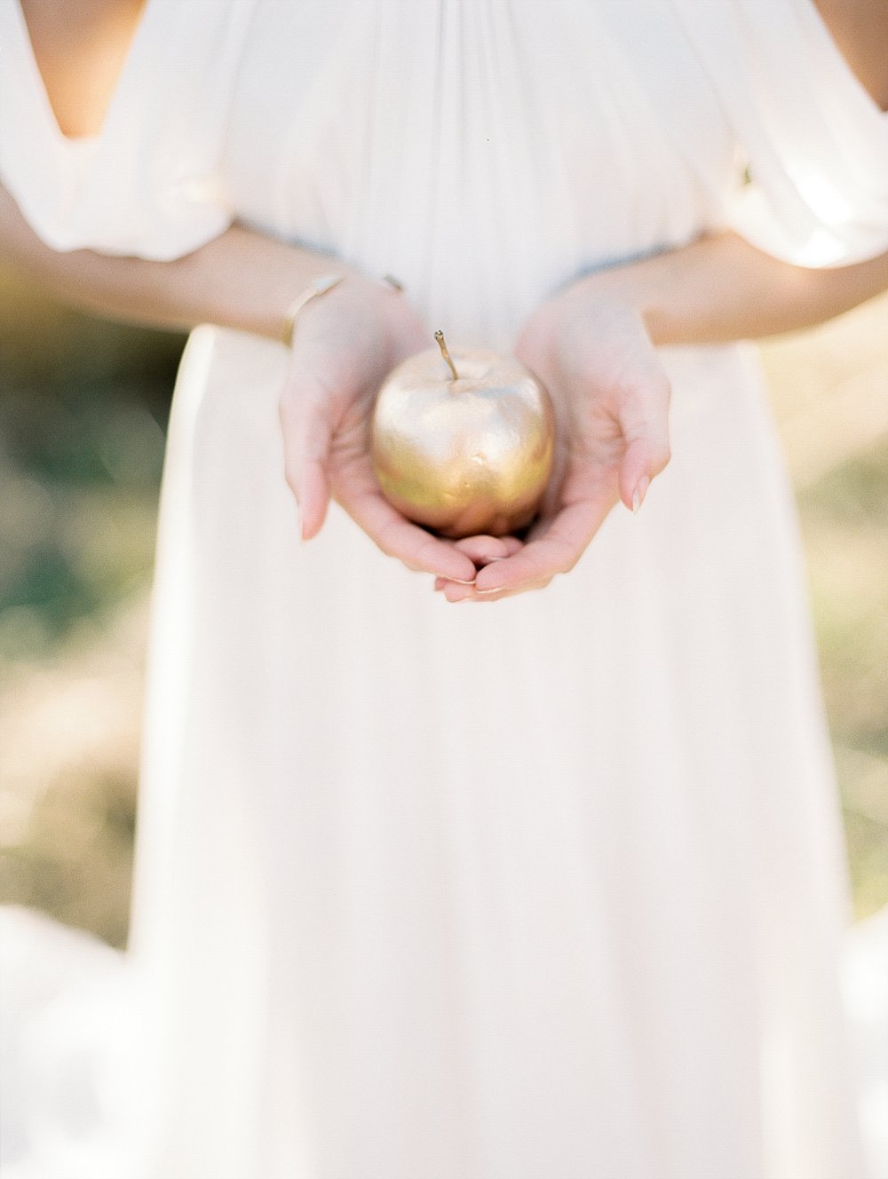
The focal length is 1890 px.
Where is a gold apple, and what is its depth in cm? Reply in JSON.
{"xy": [463, 440], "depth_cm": 73.3}
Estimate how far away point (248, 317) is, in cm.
81.0
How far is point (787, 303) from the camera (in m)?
0.836
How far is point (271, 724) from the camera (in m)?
0.850
